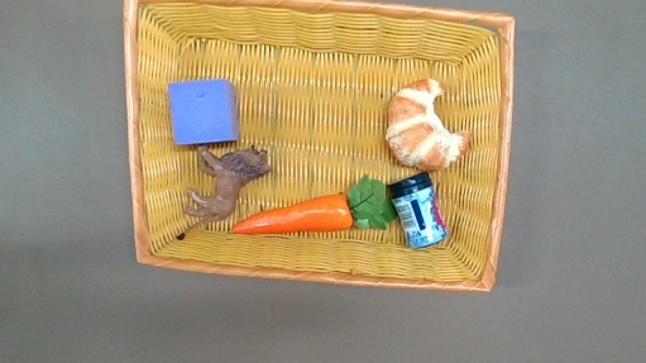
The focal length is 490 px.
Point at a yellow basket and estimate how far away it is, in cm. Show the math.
Location: (315, 67)
Endpoints: (128, 127), (508, 153)
Span in pixels = sqrt((508 - 128)^2 + (153 - 127)^2) = 381 px
Real span: about 39.4 cm
Depth = focal length * real span / span in pixels = 490 * 39.4 / 381 = 50.7 cm
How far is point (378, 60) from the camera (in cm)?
54.4
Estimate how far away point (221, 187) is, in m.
0.550
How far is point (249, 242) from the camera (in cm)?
56.1
